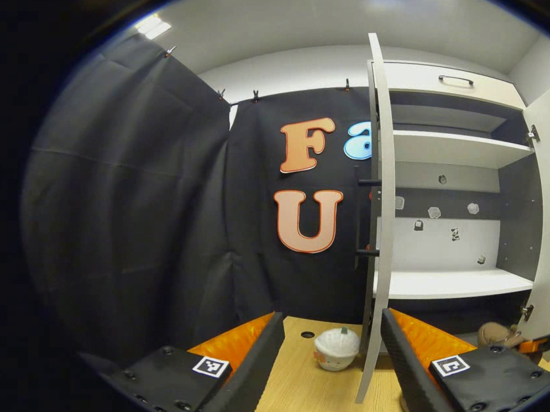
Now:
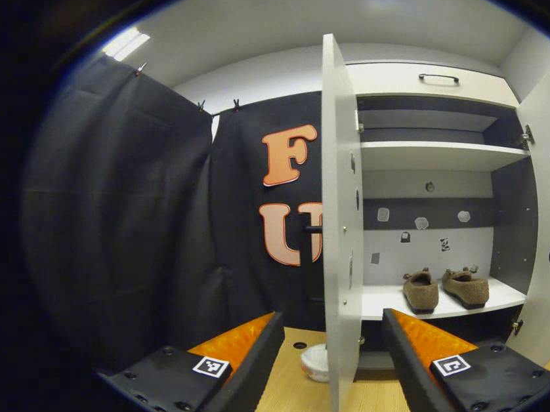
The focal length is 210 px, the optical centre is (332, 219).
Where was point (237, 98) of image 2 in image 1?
[256, 89]
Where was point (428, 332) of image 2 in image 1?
on the gripper
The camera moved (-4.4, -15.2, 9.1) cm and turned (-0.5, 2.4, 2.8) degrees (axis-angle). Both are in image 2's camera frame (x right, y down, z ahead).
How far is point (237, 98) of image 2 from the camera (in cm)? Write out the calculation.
In image 1: (256, 89)
Lens distortion: too large to triangulate
Depth ≈ 104.9 cm
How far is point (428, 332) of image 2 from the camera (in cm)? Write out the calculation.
In image 1: it moves with the camera, so can't triangulate
Depth ≈ 10.0 cm
